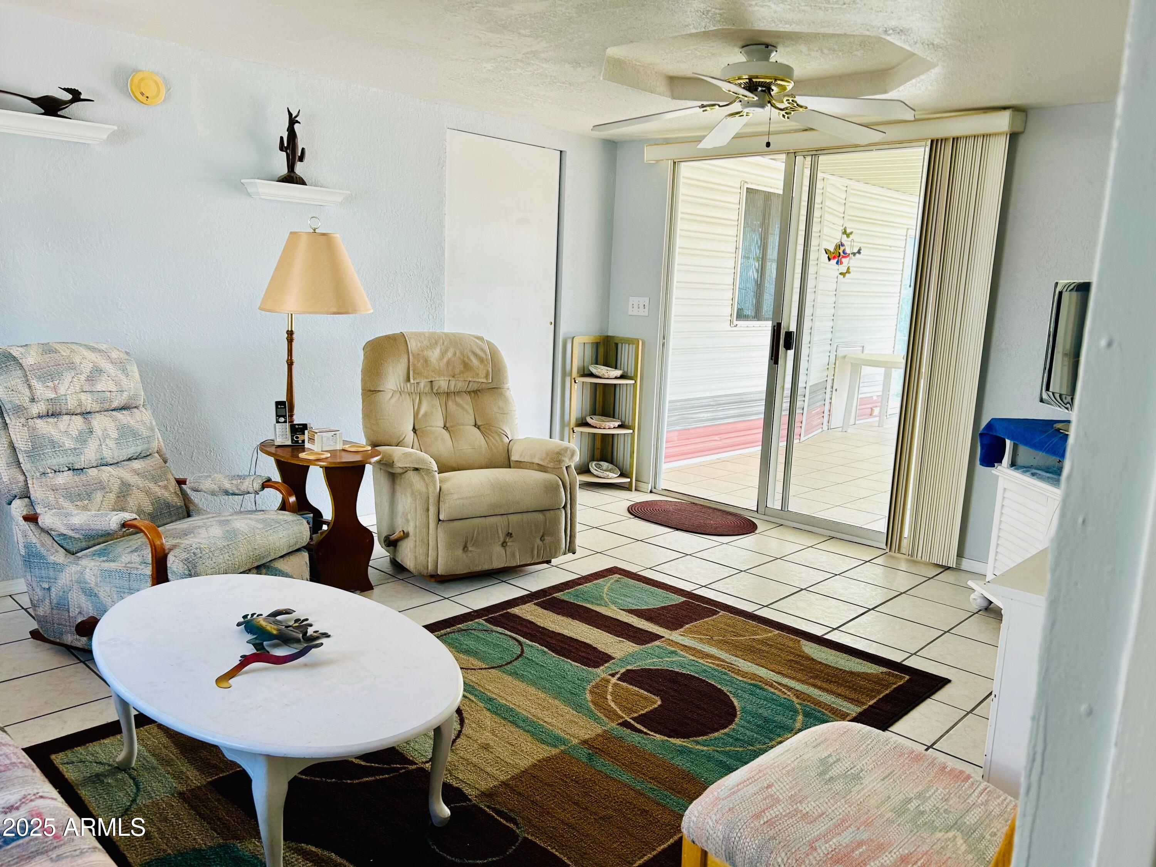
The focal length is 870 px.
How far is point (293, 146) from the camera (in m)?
3.77
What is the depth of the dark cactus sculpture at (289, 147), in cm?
382.2
